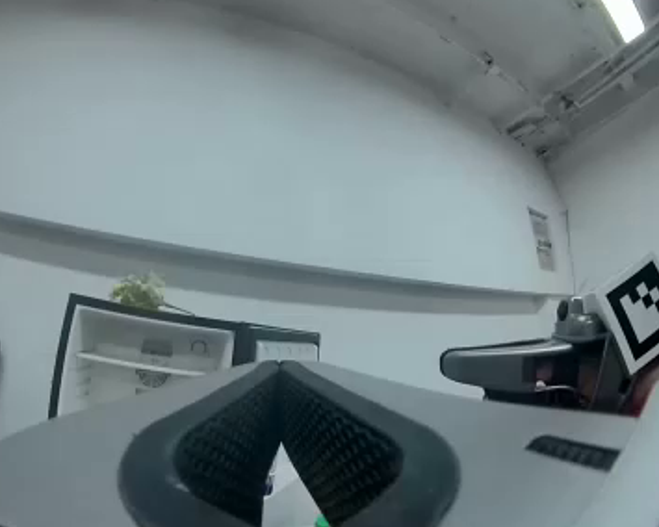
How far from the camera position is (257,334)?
591 mm

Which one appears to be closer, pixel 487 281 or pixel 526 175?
pixel 487 281

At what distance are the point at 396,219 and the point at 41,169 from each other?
160.0 cm

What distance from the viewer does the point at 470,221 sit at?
64.67 inches

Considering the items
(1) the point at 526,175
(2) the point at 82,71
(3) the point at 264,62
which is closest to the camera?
(2) the point at 82,71

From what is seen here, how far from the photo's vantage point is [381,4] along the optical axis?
4.144 feet

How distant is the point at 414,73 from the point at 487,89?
24.82 inches

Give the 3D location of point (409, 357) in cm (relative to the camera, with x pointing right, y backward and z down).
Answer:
(38.9, -135.3, 45.5)

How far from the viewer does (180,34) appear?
1.079 metres

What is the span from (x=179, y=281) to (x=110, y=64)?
3.732 ft

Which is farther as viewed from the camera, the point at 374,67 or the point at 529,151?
the point at 529,151

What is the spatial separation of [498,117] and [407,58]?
1053 mm

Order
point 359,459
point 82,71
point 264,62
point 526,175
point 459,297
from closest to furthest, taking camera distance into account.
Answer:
point 359,459
point 82,71
point 264,62
point 459,297
point 526,175

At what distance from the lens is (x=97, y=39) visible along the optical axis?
2.831 feet

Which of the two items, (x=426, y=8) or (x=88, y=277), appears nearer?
(x=88, y=277)

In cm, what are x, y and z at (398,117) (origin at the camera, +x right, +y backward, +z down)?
(44.7, -158.8, -88.4)

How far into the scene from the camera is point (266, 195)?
1109 mm

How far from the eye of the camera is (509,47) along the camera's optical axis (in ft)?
5.299

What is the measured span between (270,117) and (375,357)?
122.5cm

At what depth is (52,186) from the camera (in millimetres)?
729

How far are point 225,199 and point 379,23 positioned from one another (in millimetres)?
1512

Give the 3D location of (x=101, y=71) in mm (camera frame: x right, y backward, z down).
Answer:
(-1063, -863, -896)

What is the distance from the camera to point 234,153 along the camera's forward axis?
3.561 feet
